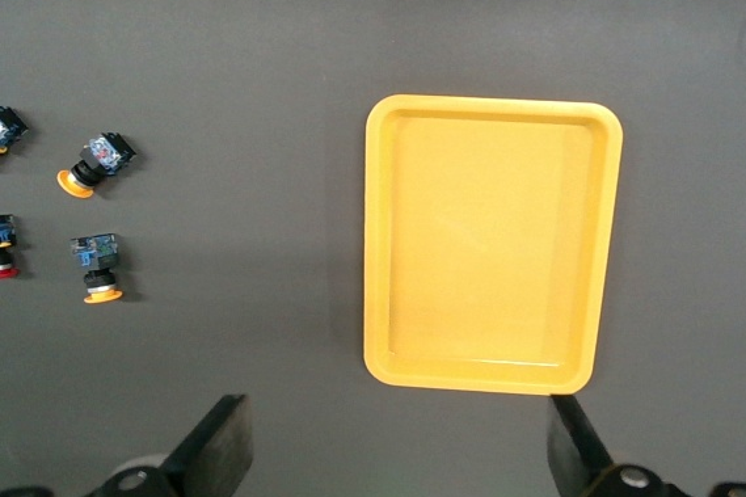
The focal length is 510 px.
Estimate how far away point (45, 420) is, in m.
0.685
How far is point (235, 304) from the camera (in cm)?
62.6
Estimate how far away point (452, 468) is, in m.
0.661
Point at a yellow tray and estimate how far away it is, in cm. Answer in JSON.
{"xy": [490, 205], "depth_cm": 57.4}
